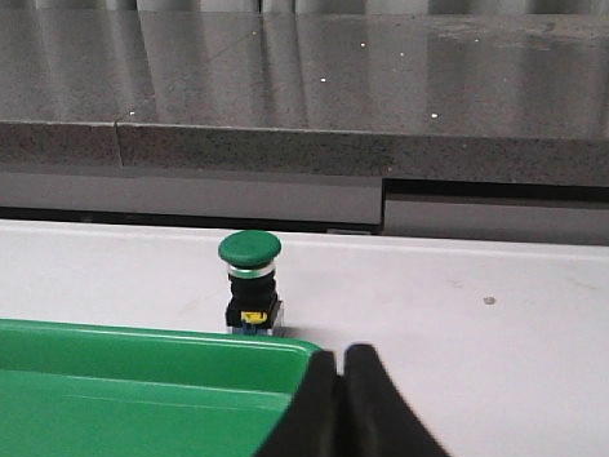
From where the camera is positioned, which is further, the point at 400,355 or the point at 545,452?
the point at 400,355

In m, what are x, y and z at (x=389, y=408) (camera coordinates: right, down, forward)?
(0.012, 0.025, 0.089)

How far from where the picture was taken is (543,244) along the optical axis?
534 millimetres

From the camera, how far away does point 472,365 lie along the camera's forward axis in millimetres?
399

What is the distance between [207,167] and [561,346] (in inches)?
12.33

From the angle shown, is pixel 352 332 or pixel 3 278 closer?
pixel 352 332

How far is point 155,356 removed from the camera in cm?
39.2

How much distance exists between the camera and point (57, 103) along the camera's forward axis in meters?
0.596

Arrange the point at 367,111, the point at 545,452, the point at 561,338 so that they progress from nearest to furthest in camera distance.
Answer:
1. the point at 545,452
2. the point at 561,338
3. the point at 367,111

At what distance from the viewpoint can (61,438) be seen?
14.09 inches

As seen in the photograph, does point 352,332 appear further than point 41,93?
No

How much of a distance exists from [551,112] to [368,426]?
51.3 cm

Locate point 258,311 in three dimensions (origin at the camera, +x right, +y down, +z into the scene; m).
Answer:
(-0.028, 0.051, 0.391)

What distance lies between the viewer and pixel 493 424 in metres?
0.355

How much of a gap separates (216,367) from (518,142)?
283 mm

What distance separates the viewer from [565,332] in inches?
16.70

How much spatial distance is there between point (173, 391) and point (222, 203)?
224 mm

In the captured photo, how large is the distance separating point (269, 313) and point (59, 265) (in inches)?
8.97

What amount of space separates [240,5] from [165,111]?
1.659ft

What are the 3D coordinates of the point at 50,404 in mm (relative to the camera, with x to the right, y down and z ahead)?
(-147, 102, 382)

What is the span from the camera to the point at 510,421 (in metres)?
0.355

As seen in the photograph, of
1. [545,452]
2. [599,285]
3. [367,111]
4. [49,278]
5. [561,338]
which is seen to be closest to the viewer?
[545,452]

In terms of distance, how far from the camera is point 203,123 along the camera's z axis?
0.540m
